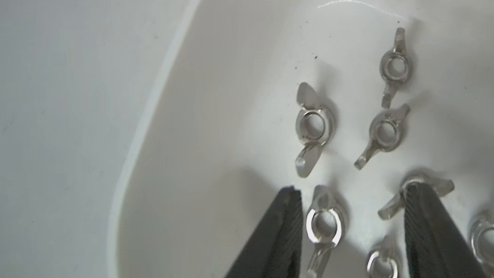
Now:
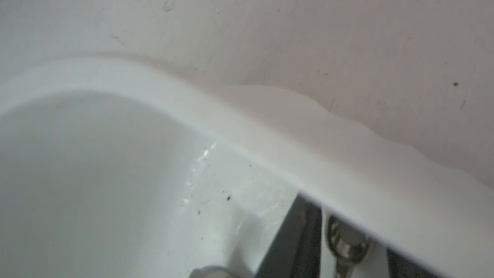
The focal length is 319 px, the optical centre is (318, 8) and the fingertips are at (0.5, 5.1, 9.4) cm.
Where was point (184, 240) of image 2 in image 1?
[285, 86]
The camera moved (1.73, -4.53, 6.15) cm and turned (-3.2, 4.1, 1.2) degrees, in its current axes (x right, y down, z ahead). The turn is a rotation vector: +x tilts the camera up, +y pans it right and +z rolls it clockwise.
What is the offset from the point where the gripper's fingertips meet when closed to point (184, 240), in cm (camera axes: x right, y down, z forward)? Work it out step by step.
Match in image 1: (285, 86)
Lens distortion: small
Without the rotation = (285, 86) rotated by (3.2, -4.1, -1.2) degrees = (264, 69)
Shift in y = 69 - 240 = -171 px
Pixels from centre = 69 - 8 = 61 px
Depth = (focal length * move down - pixels from centre * move ahead) / shift = (319 * (-4.53) - 61 * 6.15) / (-171) = (-1445.07 - 375.15) / (-171) = -1820.22 / (-171) = 10.6 cm
Right of the camera ≈ -4.5 cm
Down from the camera ≈ 7.2 cm
Offset = (right, down, depth) - fingertips = (-4.5, 7.2, 10.6) - (0.5, 5.1, 9.4) = (-5.0, 2.1, 1.2) cm
Between the fingers? no
